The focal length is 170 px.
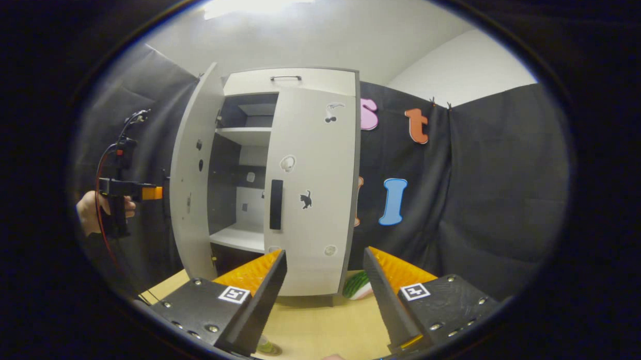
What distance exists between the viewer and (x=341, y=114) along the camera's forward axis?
481mm

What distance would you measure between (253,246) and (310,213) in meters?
0.281

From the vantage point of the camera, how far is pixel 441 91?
1.013m

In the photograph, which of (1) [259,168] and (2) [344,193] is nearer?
(2) [344,193]

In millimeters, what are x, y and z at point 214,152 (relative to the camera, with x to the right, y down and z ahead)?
(-379, -111, 500)

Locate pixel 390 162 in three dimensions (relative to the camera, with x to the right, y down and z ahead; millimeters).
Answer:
(397, -112, 874)

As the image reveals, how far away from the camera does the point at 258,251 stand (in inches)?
20.27

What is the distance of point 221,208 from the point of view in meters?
0.595

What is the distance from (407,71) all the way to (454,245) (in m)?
2.268

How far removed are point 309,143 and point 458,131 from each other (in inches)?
44.72

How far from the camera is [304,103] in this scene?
44.4 cm

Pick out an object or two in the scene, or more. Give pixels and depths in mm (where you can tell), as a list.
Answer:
- white cabinet (288, 81): 494 mm
- light wooden desk (322, 328)

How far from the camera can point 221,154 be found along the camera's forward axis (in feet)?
1.843

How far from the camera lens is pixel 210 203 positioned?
0.506 metres

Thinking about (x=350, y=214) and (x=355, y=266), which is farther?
(x=355, y=266)

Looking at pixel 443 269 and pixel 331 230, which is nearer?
pixel 331 230

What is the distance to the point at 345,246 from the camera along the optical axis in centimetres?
47.8

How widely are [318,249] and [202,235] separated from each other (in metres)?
0.390
